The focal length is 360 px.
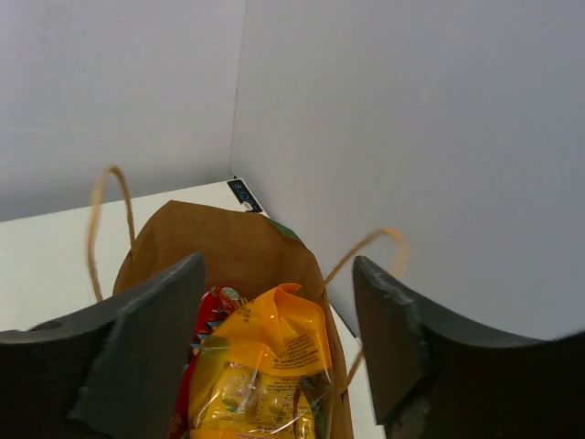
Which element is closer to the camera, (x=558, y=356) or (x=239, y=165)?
(x=558, y=356)

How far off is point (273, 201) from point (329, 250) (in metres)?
0.17

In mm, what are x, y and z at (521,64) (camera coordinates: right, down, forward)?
(188, -132, 292)

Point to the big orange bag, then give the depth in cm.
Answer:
(266, 351), 27.5 cm

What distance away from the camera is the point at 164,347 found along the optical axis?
0.10m

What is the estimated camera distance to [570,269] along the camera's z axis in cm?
29.4

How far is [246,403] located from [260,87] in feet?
1.75

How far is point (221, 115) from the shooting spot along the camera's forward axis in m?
0.71

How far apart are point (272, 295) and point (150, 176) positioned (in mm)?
544

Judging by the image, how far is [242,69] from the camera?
65.7 centimetres

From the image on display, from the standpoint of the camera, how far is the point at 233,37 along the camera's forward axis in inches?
24.40

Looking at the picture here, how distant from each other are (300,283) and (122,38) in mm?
479

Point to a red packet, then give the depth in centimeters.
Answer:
(212,306), 31.8 centimeters

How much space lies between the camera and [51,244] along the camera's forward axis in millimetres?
571

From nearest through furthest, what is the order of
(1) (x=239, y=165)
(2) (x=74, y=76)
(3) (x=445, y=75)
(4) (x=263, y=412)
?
(4) (x=263, y=412) → (3) (x=445, y=75) → (2) (x=74, y=76) → (1) (x=239, y=165)

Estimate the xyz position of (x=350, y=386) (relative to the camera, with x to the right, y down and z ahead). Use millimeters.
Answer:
(83, 232, 513)

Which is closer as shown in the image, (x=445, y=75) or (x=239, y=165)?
(x=445, y=75)

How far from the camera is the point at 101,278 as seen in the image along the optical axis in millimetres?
544

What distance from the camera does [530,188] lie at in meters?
0.31
